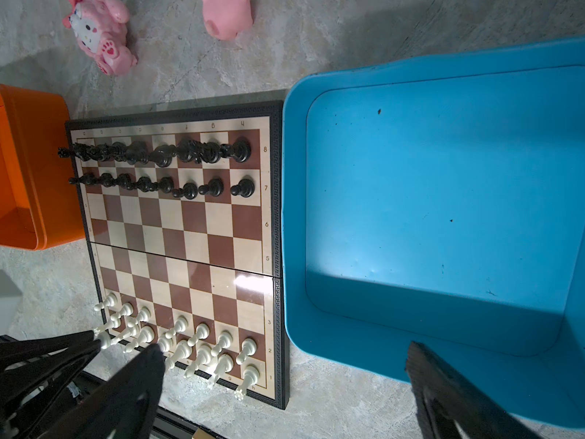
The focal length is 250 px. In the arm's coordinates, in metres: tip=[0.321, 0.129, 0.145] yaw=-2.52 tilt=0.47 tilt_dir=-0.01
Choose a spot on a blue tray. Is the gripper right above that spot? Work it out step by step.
Blue tray: pixel (453, 192)
Where the gripper would land: (340, 248)
Gap right in the picture ≈ 0.078 m
Gap up in the picture ≈ 0.049 m
Picture right, in the arm's axes = (cos(yaw), sin(yaw)) = (cos(-2.52), sin(-2.52)) = (-0.813, -0.582)
Picture up, in the arm's axes = (-sin(yaw), cos(yaw)) = (0.582, -0.813)
Move = gap right × picture right + gap up × picture up = 0.078 × (-0.813, -0.582) + 0.049 × (0.582, -0.813) = (-0.035, -0.085) m
Goal = tip + move = (0.321, 0.129) + (-0.035, -0.085) = (0.286, 0.044) m
Distance to move = √((-0.035)² + (-0.085)²) = 0.092 m
Lined up (within 0.02 m)? 0.092 ≥ 0.02, so no
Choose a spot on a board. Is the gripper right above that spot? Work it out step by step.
Board: pixel (187, 258)
Where the gripper would land: (340, 248)
Gap right in the picture ≈ -0.162 m
Gap up in the picture ≈ -0.027 m
Picture right, in the arm's axes = (cos(yaw), sin(yaw)) = (cos(-2.52), sin(-2.52)) = (-0.813, -0.582)
Picture up, in the arm's axes = (-sin(yaw), cos(yaw)) = (0.582, -0.813)
Move = gap right × picture right + gap up × picture up = -0.162 × (-0.813, -0.582) + (-0.027) × (0.582, -0.813) = (0.116, 0.116) m
Goal = tip + move = (0.321, 0.129) + (0.116, 0.116) = (0.437, 0.245) m
Distance to move = √(0.116² + 0.116²) = 0.164 m
Lined up (within 0.02 m)? 0.164 ≥ 0.02, so no
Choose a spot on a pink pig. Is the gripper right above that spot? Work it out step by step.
Pink pig: pixel (229, 15)
Where the gripper would land: (340, 248)
Gap right in the picture ≈ -0.090 m
Gap up in the picture ≈ 0.174 m
Picture right, in the arm's axes = (cos(yaw), sin(yaw)) = (cos(-2.52), sin(-2.52)) = (-0.813, -0.582)
Picture up, in the arm's axes = (-sin(yaw), cos(yaw)) = (0.582, -0.813)
Move = gap right × picture right + gap up × picture up = -0.090 × (-0.813, -0.582) + 0.174 × (0.582, -0.813) = (0.174, -0.089) m
Goal = tip + move = (0.321, 0.129) + (0.174, -0.089) = (0.495, 0.040) m
Distance to move = √(0.174² + (-0.089)²) = 0.195 m
Lined up (within 0.02 m)? 0.195 ≥ 0.02, so no
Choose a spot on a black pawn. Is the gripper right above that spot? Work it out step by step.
Black pawn: pixel (243, 189)
Where the gripper would land: (340, 248)
Gap right in the picture ≈ -0.082 m
Gap up in the picture ≈ 0.047 m
Picture right, in the arm's axes = (cos(yaw), sin(yaw)) = (cos(-2.52), sin(-2.52)) = (-0.813, -0.582)
Picture up, in the arm's axes = (-sin(yaw), cos(yaw)) = (0.582, -0.813)
Move = gap right × picture right + gap up × picture up = -0.082 × (-0.813, -0.582) + 0.047 × (0.582, -0.813) = (0.094, 0.010) m
Goal = tip + move = (0.321, 0.129) + (0.094, 0.010) = (0.415, 0.139) m
Distance to move = √(0.094² + 0.010²) = 0.095 m
Lined up (within 0.02 m)? 0.095 ≥ 0.02, so no
